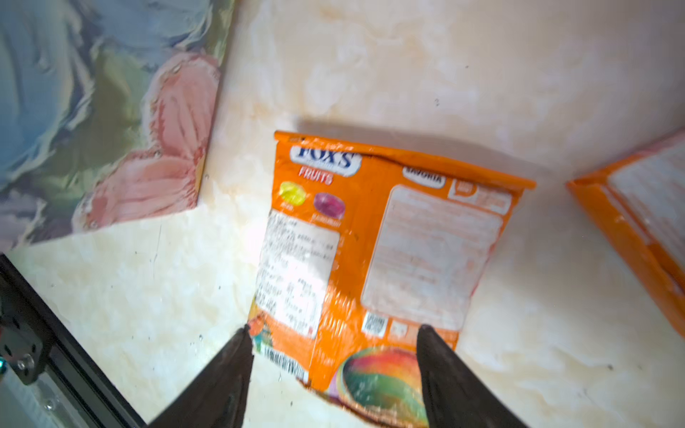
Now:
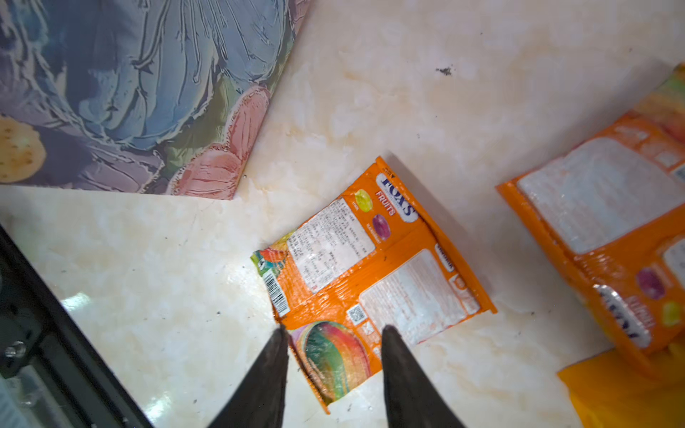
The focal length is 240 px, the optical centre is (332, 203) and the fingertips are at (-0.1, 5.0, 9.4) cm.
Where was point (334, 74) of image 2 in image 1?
[305, 15]
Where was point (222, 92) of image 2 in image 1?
[112, 76]
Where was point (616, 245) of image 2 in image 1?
out of view
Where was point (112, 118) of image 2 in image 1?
out of view
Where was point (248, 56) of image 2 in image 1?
[146, 7]
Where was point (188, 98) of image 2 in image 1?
[42, 99]
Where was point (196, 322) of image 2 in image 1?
[179, 345]
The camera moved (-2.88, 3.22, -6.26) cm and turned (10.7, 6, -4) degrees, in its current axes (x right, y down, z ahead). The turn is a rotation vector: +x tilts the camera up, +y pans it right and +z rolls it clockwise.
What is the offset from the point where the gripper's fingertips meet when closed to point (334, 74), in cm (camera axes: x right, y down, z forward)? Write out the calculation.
Match in image 1: (305, 15)
Lens distortion: small
With the camera's turn undone = (305, 15) rotated by (-10.7, -6, 4) degrees = (294, 75)
Disparity in x = 294 - 334 = -40 px
Pixels from centre = 294 - 332 = -38 px
Depth = (focal length × move right - pixels from centre × move ahead) / disparity = (240 × (-2.88) - (-38) × (-6.26)) / (-40) = (-691.2 - 237.88) / (-40) = -929.08 / (-40) = 23.2 cm
Right of the camera ≈ 0.2 cm
Down from the camera ≈ -11.6 cm
From the fingertips = (right, down, depth) - fingertips = (0.2, -11.6, 23.2) - (-0.1, 5.0, 9.4) = (0.3, -16.6, 13.8) cm
Would the fingertips close on that exact spot? no
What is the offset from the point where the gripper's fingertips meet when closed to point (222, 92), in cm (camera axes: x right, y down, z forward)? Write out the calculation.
Match in image 1: (112, 76)
Lens distortion: small
With the camera's turn undone = (112, 76) rotated by (-10.7, -6, 4) degrees = (92, 104)
Disparity in x = 92 - 222 = -130 px
Pixels from centre = 92 - 332 = -240 px
Depth = (focal length × move right - pixels from centre × move ahead) / disparity = (240 × (-2.88) - (-240) × (-6.26)) / (-130) = (-691.2 - 1502.4) / (-130) = -2193.6 / (-130) = 16.9 cm
Right of the camera ≈ -7.7 cm
Down from the camera ≈ -7.3 cm
From the fingertips = (right, down, depth) - fingertips = (-7.7, -7.3, 16.9) - (-0.1, 5.0, 9.4) = (-7.6, -12.3, 7.5) cm
Would the fingertips close on that exact spot? no
